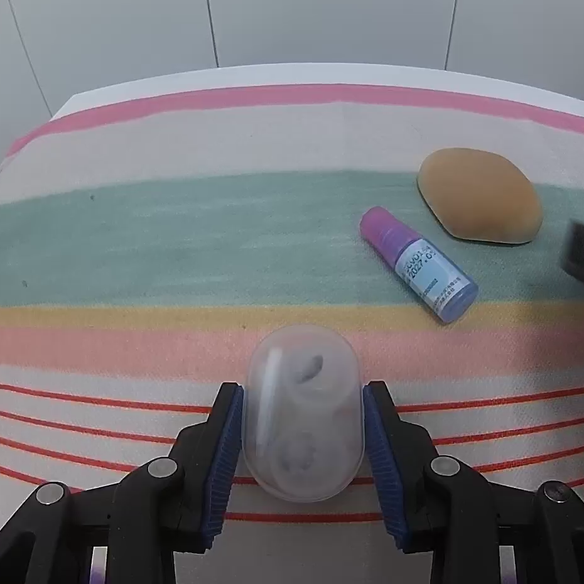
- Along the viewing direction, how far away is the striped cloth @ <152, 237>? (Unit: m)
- about 0.175 meters
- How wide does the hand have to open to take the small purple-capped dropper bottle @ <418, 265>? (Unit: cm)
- about 1.9 centimeters
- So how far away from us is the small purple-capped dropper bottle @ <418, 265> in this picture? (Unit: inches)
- about 5.7 inches
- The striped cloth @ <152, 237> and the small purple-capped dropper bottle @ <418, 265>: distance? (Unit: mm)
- about 122 millimeters
